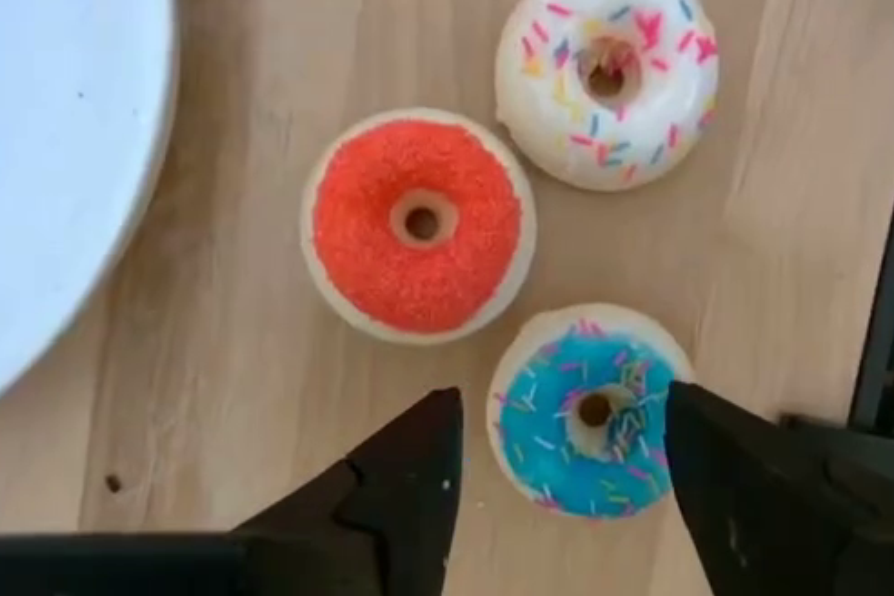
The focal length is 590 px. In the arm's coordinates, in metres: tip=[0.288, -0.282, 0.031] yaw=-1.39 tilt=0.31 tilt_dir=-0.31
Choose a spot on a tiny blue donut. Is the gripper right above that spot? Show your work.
Tiny blue donut: pixel (591, 366)
Where the gripper would land: (536, 375)
Error right in the image ≈ 0.013 m
Error up in the image ≈ 0.002 m
Image right, in the arm's axes = (cos(yaw), sin(yaw)) = (cos(-1.39), sin(-1.39)) = (0.180, -0.984)
Image up, in the arm's axes = (-sin(yaw), cos(yaw)) = (0.984, 0.180)
Move = error right * image right + error up * image up = 0.013 * (0.180, -0.984) + 0.002 * (0.984, 0.180) = (0.004, -0.012) m
Goal = tip + move = (0.288, -0.282) + (0.004, -0.012) = (0.292, -0.294) m
Distance to move = sqrt(0.004^2 + (-0.012)^2) = 0.013 m
Lined up (within 0.02 m)? 0.013 < 0.02, so yes
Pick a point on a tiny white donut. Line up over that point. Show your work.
Tiny white donut: pixel (605, 55)
Where the gripper would land: (536, 375)
Error right in the image ≈ 0.017 m
Error up in the image ≈ 0.070 m
Image right, in the arm's axes = (cos(yaw), sin(yaw)) = (cos(-1.39), sin(-1.39)) = (0.180, -0.984)
Image up, in the arm's axes = (-sin(yaw), cos(yaw)) = (0.984, 0.180)
Move = error right * image right + error up * image up = 0.017 * (0.180, -0.984) + 0.070 * (0.984, 0.180) = (0.072, -0.004) m
Goal = tip + move = (0.288, -0.282) + (0.072, -0.004) = (0.360, -0.286) m
Distance to move = sqrt(0.072^2 + (-0.004)^2) = 0.072 m
Lined up before moving (within 0.02 m)? 0.072 >= 0.02, so no
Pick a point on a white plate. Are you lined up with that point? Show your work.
White plate: pixel (46, 35)
Where the gripper would land: (536, 375)
Error right in the image ≈ -0.104 m
Error up in the image ≈ 0.074 m
Image right, in the arm's axes = (cos(yaw), sin(yaw)) = (cos(-1.39), sin(-1.39)) = (0.180, -0.984)
Image up, in the arm's axes = (-sin(yaw), cos(yaw)) = (0.984, 0.180)
Move = error right * image right + error up * image up = -0.104 * (0.180, -0.984) + 0.074 * (0.984, 0.180) = (0.054, 0.116) m
Goal = tip + move = (0.288, -0.282) + (0.054, 0.116) = (0.342, -0.166) m
Distance to move = sqrt(0.054^2 + 0.116^2) = 0.128 m
Lined up (within 0.02 m)? 0.128 >= 0.02, so no
